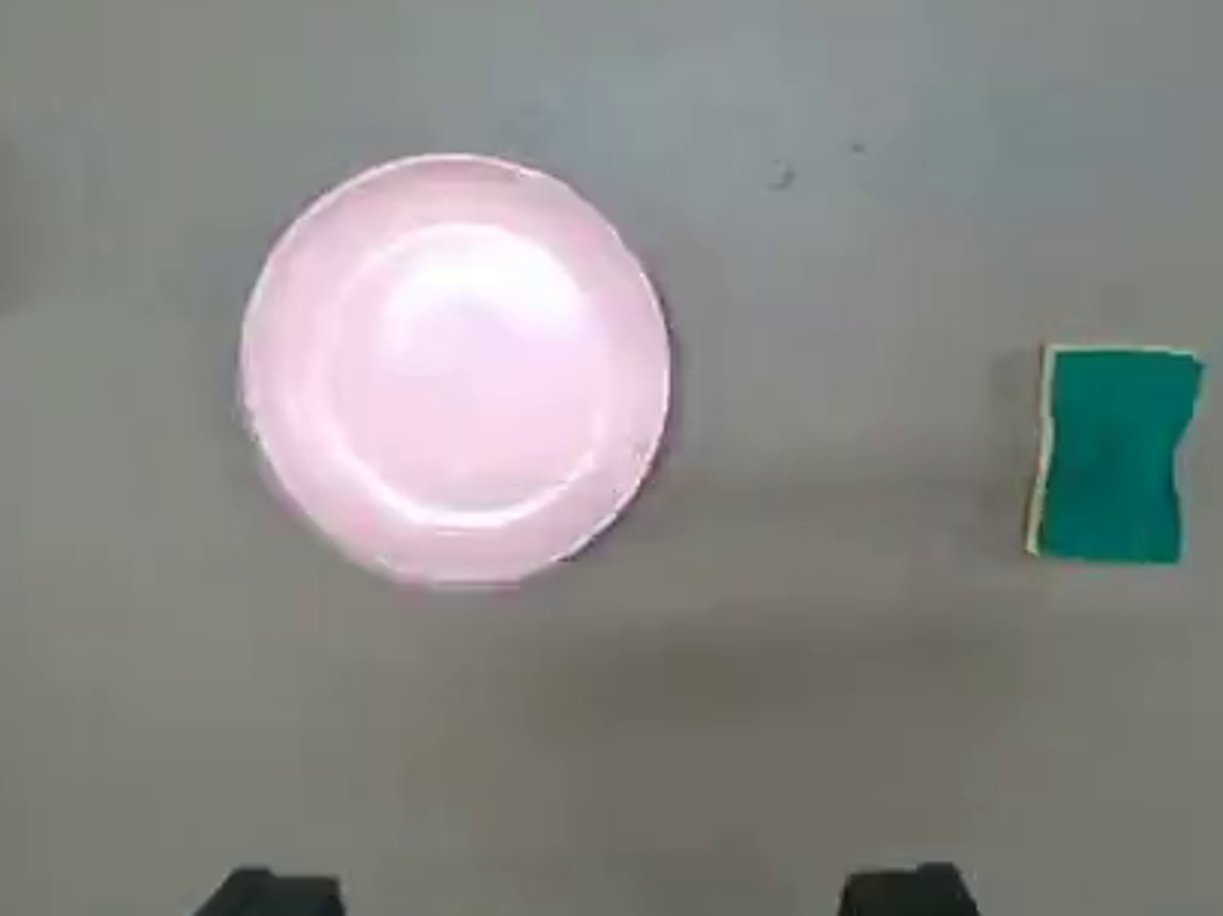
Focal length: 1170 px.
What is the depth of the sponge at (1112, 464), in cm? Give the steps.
True size ≈ 10.2 cm
Edges: (1103, 561), (1125, 346)
Size in the image = √((1125 - 1103)² + (561 - 346)²) = 216 px
Distance from the camera = focal length · true size / size in the image = 1170 · 10.2 / 216 = 55.2 cm
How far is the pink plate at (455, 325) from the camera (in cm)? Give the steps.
True size ≈ 20.4 cm
Edges: (241, 369), (668, 369)
Size in the image = 668 - 241 = 427 px
Distance from the camera = focal length · true size / size in the image = 1170 · 20.4 / 427 = 55.9 cm
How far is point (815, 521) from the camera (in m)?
0.574
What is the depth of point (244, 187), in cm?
55.1
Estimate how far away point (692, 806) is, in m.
0.604
